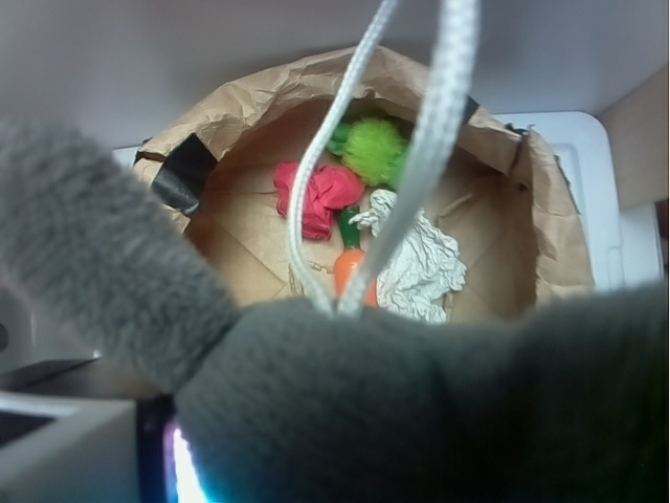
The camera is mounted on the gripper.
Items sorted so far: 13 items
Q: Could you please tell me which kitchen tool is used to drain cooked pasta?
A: A colander
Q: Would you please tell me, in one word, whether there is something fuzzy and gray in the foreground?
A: Yes
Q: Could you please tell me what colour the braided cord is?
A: The braided cord is white.
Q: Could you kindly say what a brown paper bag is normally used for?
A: A brown paper bag is normally used for holding or carrying things.
Q: What's the distance to the wrinkly white cloth seen at (418, 262) from the camera position in cm? Just the number.
A: 24.2
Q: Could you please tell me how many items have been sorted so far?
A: So far, 13 items have been sorted.
Q: camera distance: the spot at (500, 260) less than the spot at (53, 60)? Write 1 for yes and 0 for no.
A: 0
Q: From where this photo was taken, how far away is the spot at (374, 131) in cm? Just the number.
A: 23.6
